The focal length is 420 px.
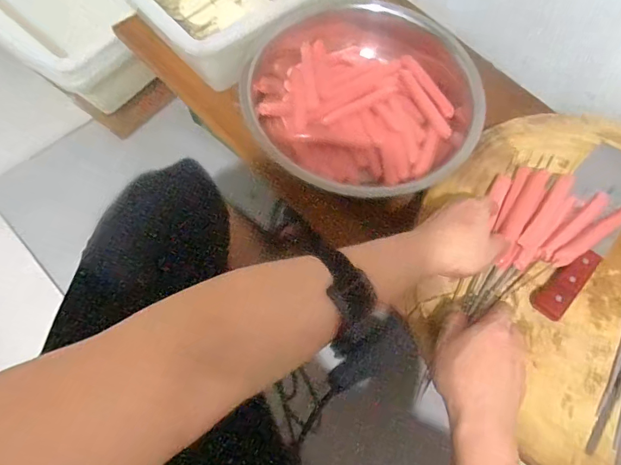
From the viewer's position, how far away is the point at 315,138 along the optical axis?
58.6cm

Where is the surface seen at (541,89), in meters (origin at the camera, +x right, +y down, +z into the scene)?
(0.353, -0.219, 0.606)

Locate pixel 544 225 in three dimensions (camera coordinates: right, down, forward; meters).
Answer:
(0.275, -0.008, 0.469)

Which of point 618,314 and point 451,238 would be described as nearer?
point 451,238

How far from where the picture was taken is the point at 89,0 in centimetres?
80.0

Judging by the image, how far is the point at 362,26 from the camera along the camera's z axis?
0.660 m

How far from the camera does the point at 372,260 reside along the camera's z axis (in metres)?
0.360

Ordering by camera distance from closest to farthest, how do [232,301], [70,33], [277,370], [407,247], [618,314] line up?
[232,301]
[277,370]
[407,247]
[618,314]
[70,33]

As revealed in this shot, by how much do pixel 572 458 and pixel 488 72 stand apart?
0.533 meters

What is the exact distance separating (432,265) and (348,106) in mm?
320

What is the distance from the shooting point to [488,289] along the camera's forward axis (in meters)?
0.452

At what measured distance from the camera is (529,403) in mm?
414

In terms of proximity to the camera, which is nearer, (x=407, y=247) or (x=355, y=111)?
(x=407, y=247)

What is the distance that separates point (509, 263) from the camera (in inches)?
18.11

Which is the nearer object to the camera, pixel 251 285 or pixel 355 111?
pixel 251 285

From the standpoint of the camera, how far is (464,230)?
14.72 inches

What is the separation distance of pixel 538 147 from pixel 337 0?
347mm

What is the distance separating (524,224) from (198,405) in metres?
0.389

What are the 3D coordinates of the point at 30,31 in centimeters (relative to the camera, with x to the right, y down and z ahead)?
(-50.3, -36.4, 79.3)

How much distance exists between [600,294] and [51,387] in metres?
0.514

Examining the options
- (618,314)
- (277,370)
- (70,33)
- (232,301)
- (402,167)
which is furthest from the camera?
(70,33)

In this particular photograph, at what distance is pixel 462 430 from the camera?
1.033ft

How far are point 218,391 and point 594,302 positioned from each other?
1.380 ft
